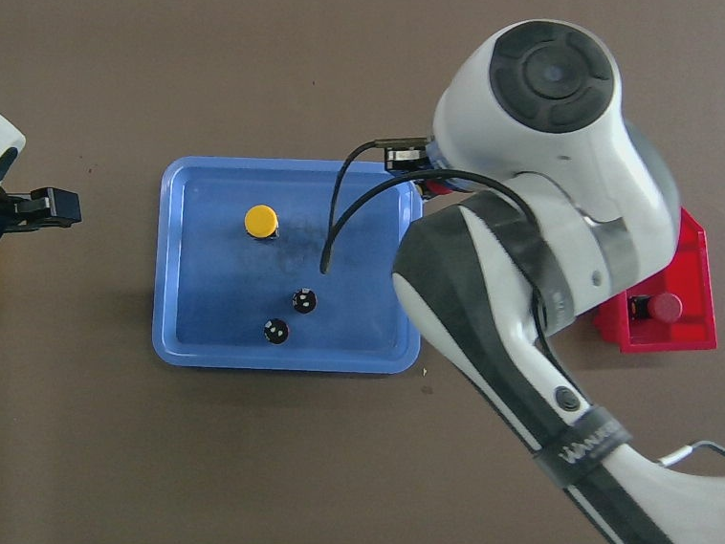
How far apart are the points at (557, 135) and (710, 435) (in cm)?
68.3
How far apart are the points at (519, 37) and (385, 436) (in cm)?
59.0
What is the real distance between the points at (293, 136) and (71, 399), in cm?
44.4
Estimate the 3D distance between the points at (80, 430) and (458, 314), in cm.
62.3
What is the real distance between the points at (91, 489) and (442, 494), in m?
0.438
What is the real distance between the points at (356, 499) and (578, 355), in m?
0.337
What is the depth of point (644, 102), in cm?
87.8
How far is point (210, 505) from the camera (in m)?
0.815
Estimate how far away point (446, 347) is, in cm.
39.6
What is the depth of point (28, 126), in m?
0.873
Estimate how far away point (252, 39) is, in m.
0.885
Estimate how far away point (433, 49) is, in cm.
88.5
